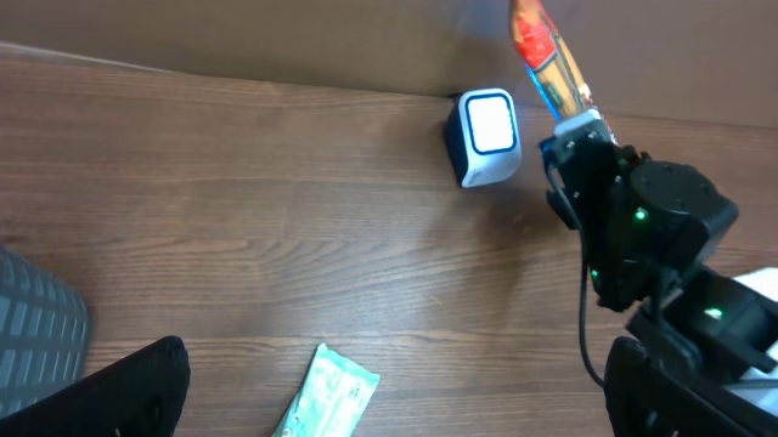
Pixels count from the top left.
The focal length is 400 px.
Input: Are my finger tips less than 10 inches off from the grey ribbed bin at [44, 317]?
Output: No
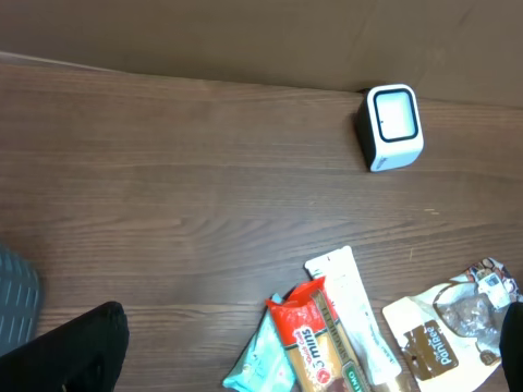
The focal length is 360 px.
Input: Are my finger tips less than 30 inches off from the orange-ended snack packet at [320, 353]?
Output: Yes
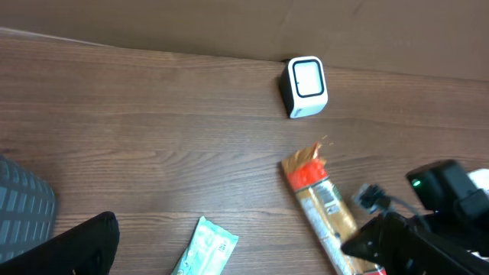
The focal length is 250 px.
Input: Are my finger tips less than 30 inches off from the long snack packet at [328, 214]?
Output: Yes
